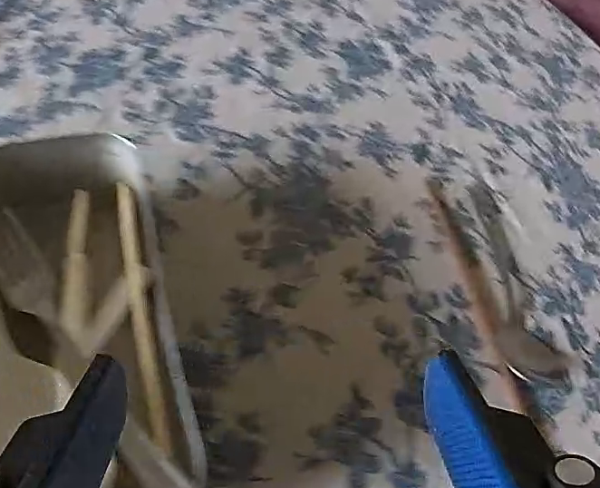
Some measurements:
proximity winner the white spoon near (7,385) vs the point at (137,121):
The white spoon near (7,385).
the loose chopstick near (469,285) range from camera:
13.0 inches.
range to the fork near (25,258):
10.6 inches.
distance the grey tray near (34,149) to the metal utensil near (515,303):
11.6 inches.
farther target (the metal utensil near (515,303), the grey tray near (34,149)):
The metal utensil.
